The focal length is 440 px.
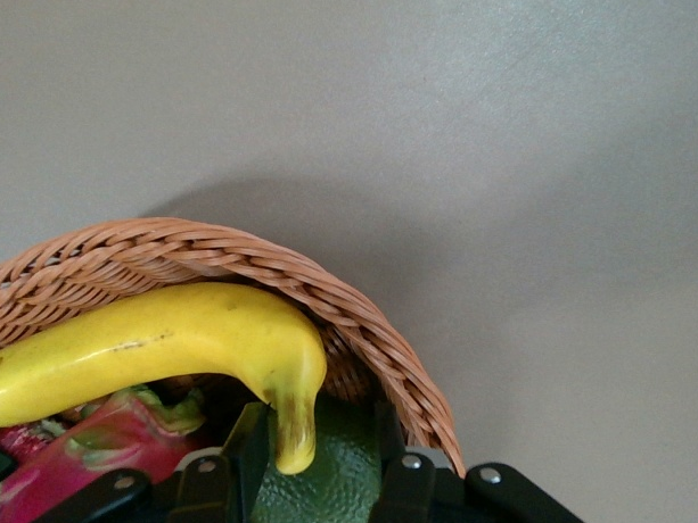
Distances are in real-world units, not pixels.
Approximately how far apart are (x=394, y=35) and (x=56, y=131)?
7.10 inches

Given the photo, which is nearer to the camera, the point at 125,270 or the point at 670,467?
the point at 125,270

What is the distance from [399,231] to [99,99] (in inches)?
6.60

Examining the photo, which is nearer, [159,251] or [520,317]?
[159,251]

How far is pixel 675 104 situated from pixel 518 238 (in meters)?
0.092

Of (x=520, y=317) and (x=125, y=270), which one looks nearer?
(x=125, y=270)

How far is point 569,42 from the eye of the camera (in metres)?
0.202

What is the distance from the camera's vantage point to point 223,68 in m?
0.216

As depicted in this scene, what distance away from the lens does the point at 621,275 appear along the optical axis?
0.221 meters

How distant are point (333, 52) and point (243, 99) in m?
0.050

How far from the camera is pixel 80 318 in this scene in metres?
0.200

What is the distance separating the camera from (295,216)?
228 mm

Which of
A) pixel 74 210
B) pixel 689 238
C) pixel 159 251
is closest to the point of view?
pixel 159 251

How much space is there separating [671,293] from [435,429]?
0.486 feet

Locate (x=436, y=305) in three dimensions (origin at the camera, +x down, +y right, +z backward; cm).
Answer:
(2.3, 4.6, -23.2)

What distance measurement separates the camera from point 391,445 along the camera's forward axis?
0.415ft

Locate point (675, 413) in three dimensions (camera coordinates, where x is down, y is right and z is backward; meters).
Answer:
(0.081, 0.175, -0.233)

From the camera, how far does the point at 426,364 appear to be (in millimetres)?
239

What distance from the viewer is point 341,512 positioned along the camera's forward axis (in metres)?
0.174

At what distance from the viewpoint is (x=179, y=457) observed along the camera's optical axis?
187 millimetres

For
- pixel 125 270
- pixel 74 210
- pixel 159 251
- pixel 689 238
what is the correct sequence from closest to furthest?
1. pixel 159 251
2. pixel 125 270
3. pixel 689 238
4. pixel 74 210

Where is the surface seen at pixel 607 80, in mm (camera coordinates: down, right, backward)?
(-84, 120, -204)

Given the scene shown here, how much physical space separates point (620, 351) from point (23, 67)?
0.341m
